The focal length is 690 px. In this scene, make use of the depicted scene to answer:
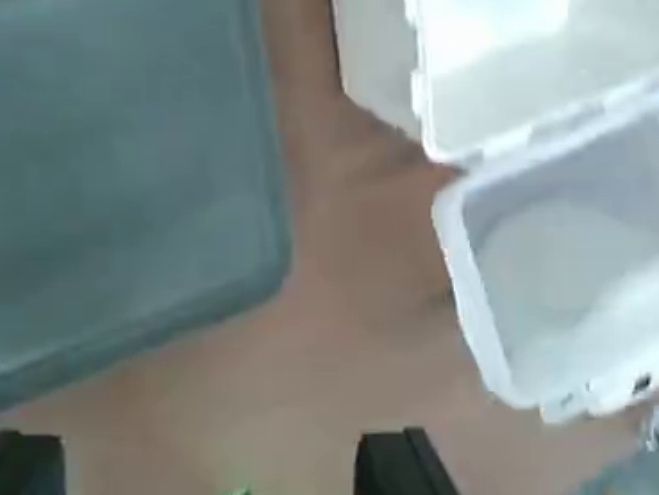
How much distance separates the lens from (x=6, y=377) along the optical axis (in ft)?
1.388

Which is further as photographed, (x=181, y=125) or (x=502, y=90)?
(x=502, y=90)

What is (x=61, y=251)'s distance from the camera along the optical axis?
40.6cm

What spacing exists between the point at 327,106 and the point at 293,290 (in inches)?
5.60

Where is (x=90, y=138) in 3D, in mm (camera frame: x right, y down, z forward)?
(-139, -63, 387)

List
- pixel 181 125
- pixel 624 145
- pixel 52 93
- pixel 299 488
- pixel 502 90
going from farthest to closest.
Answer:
pixel 299 488 > pixel 624 145 > pixel 502 90 > pixel 181 125 > pixel 52 93

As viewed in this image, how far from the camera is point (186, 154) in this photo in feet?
1.387

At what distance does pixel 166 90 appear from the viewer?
399mm

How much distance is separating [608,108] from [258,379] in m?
0.316

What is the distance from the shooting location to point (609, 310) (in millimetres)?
502

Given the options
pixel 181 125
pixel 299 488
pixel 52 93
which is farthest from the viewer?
pixel 299 488

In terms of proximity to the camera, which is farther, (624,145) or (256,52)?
(624,145)

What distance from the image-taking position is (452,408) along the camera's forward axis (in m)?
0.694

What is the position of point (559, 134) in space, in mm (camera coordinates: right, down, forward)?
(140, -69, 438)

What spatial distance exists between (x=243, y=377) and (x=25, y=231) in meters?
0.216

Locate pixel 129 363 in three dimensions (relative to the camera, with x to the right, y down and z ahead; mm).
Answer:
(-141, 82, 478)

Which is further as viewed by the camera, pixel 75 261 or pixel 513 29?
pixel 513 29

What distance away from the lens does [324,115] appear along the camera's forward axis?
472mm

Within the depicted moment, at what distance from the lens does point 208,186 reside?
1.441 ft

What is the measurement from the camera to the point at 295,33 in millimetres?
434

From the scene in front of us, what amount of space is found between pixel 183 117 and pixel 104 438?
248mm

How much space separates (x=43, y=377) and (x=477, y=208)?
0.362 meters

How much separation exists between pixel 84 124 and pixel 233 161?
0.098m
